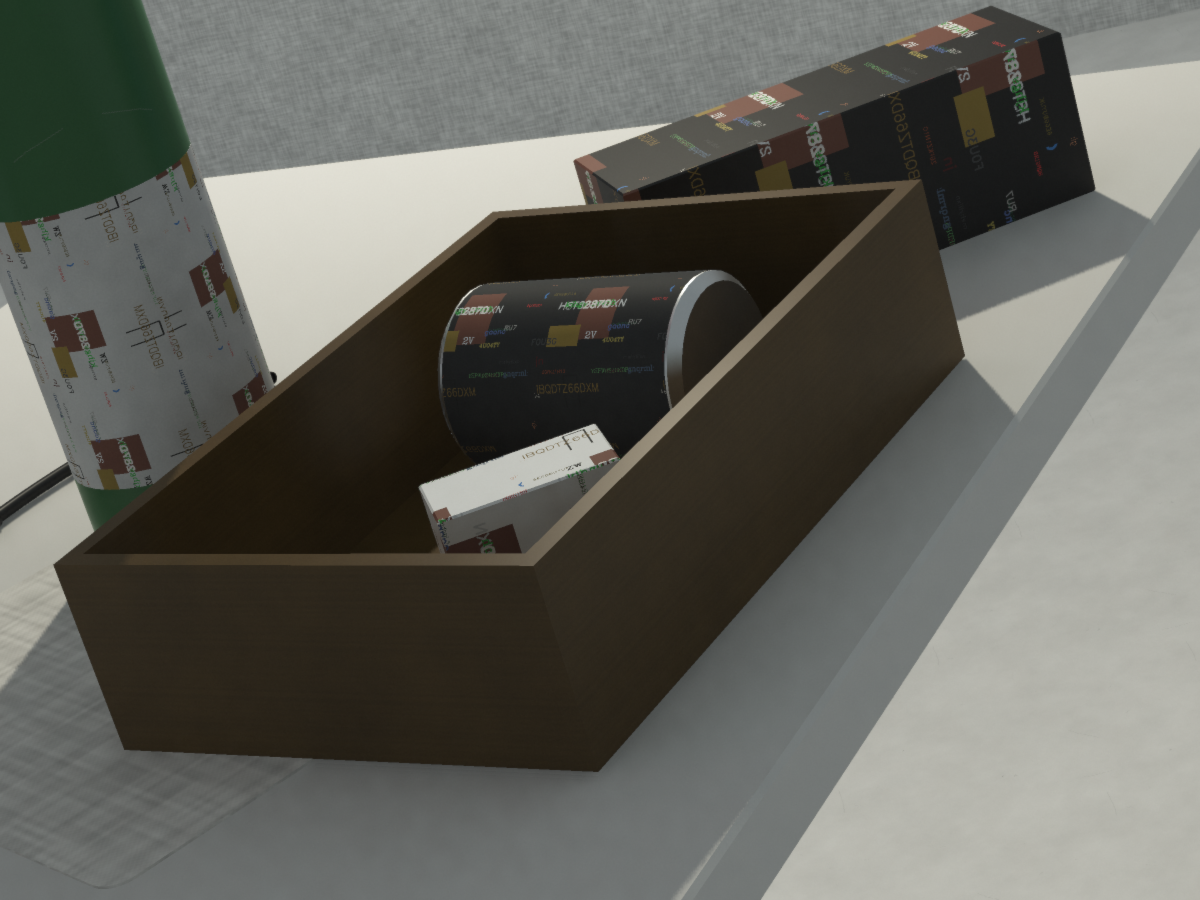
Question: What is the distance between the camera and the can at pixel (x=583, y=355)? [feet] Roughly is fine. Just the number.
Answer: 4

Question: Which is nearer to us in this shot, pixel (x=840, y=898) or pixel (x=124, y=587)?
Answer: pixel (x=124, y=587)

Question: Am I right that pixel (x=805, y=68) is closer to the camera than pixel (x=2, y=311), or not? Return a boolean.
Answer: False

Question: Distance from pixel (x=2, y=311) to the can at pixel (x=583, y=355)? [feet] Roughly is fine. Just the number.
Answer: 2

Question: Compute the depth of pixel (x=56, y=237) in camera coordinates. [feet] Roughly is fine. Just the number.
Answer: 4

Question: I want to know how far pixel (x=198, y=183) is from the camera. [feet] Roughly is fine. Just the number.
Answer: 4

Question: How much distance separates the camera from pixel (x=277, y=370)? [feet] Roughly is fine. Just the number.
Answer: 5

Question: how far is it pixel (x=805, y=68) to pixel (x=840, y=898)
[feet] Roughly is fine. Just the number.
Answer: 8

